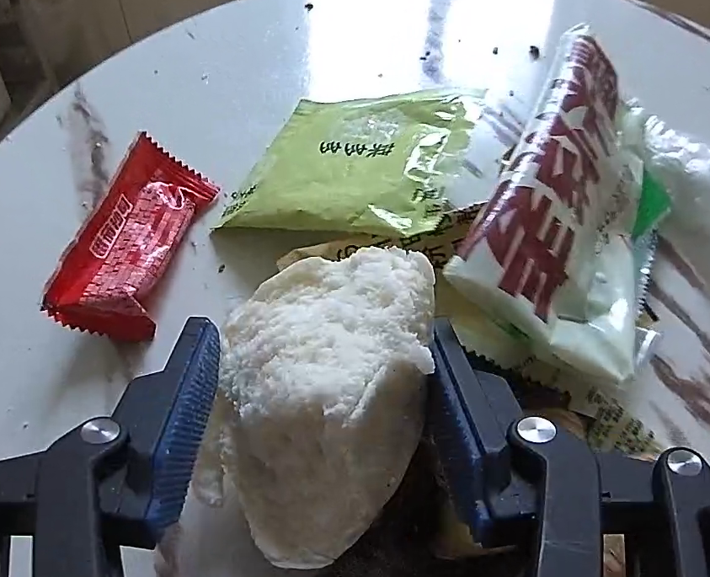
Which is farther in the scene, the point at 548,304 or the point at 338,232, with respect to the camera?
the point at 338,232

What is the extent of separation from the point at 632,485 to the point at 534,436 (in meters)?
0.02

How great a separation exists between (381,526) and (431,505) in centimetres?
1.4

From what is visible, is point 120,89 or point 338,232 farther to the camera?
point 120,89

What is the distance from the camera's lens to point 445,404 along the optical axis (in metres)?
0.10

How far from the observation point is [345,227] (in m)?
0.16

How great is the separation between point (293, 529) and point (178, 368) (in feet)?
0.14

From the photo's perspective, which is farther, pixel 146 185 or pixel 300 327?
pixel 146 185

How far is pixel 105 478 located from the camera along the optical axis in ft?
0.23

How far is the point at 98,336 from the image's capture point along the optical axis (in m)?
0.15

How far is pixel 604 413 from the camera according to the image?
0.458 feet

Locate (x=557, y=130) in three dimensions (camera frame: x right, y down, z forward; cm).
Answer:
(5.9, -4.3, 14.0)

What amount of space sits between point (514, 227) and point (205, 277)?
100 mm

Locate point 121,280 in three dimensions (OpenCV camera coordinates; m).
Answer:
(-0.072, -0.001, 0.151)

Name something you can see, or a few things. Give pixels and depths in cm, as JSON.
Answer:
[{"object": "red-and-white packet", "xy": [567, 216], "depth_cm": 13.2}, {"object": "red wrapper", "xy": [125, 241], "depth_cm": 16.0}, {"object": "green packet", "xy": [377, 165], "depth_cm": 17.0}]

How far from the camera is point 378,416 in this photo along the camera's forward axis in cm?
9.9

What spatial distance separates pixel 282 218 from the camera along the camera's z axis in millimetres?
166

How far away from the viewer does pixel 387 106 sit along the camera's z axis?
19.4 cm
